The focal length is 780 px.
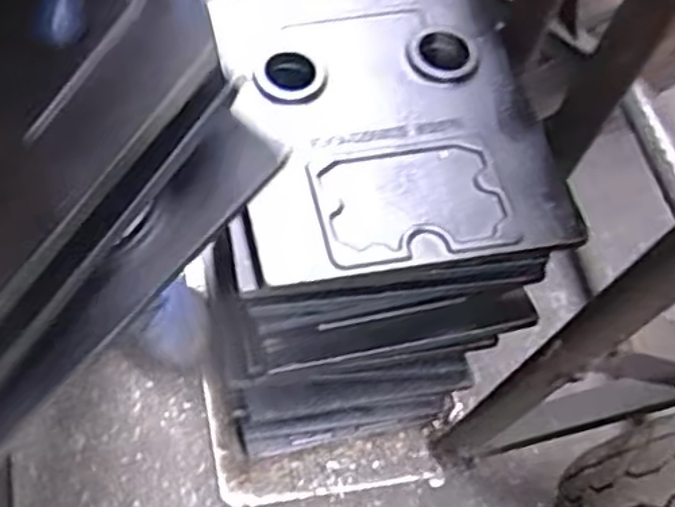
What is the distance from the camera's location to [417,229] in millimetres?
511

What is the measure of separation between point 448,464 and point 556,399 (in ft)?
0.518

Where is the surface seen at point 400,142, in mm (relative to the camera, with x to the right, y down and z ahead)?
(41, -75, 553)

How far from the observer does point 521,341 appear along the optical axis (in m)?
0.966

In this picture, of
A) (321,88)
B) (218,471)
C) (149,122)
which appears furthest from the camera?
(218,471)

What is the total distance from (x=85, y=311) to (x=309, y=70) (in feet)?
0.870

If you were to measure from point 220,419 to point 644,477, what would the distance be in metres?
0.427

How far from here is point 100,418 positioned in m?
0.836

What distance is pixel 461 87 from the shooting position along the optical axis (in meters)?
0.581

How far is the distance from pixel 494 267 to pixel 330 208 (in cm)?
12.1

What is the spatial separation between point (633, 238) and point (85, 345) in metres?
0.751

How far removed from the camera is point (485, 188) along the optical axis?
1.750ft

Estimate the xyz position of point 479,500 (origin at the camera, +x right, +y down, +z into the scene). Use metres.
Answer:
(0.146, 0.261, 0.846)

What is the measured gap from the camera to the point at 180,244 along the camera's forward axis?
38.9 cm

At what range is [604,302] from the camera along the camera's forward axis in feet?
1.738

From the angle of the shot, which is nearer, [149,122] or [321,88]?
[149,122]

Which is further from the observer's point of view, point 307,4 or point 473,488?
point 473,488

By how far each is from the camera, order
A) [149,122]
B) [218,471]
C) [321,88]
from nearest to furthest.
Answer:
[149,122] → [321,88] → [218,471]

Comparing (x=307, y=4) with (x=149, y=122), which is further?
(x=307, y=4)

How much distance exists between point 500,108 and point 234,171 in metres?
0.249

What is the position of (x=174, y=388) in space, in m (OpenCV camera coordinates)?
(-0.186, 0.155, 0.868)

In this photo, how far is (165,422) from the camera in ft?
2.786

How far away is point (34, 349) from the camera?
37.0 cm
